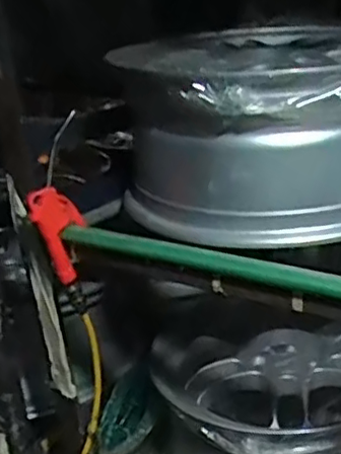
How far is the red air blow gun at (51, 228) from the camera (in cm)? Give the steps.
Endpoints: (33, 191), (76, 281)
Physical size ≈ 13.1 cm
Apparent size = √((76 - 33)² + (281 - 191)²) = 100 px
Focal length ≈ 650 px
Distance = focal length × physical size / apparent size = 650 × 13.1 / 100 = 85.2 cm
